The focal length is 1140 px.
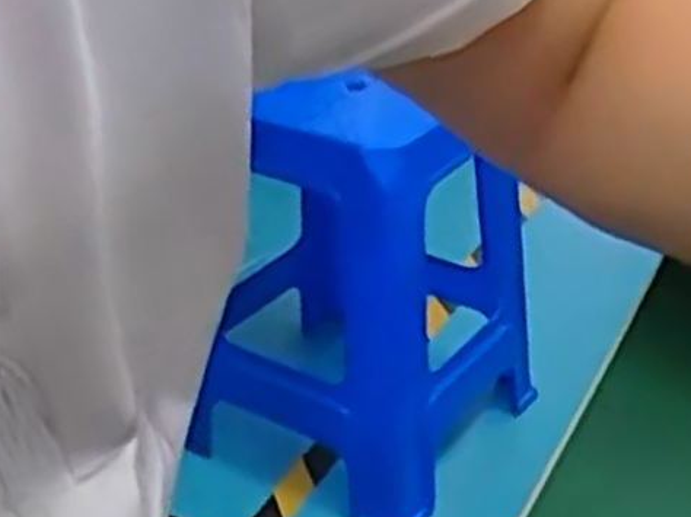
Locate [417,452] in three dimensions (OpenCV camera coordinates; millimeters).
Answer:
(89, 236, 1381)

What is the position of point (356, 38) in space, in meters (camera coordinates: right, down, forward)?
(0.004, -0.066, 0.351)

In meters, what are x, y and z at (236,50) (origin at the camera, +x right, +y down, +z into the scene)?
(-0.029, -0.057, 0.328)

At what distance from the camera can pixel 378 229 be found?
4.036 ft

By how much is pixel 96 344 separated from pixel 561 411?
4.469 ft

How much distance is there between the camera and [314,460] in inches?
59.47

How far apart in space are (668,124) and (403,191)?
0.87 meters

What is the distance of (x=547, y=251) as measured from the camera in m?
1.71

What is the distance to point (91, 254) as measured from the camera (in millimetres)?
312

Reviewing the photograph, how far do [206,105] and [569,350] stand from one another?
1.39 metres

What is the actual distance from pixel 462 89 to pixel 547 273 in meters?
1.31

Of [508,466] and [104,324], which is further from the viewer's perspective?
[508,466]

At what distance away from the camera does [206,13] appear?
31.4 centimetres

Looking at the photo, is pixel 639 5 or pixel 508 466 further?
pixel 508 466

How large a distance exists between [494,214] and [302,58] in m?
1.19

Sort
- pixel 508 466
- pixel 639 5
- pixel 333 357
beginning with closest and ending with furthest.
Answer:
pixel 639 5
pixel 333 357
pixel 508 466

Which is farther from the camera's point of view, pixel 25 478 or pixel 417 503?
pixel 417 503

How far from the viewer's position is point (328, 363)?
1329 mm

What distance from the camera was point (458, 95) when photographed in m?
0.42

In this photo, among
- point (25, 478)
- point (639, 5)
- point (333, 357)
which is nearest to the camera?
point (25, 478)

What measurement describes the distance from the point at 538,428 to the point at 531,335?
13.9 cm

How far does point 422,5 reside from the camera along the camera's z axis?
0.35 metres

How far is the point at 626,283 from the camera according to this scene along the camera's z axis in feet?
5.42
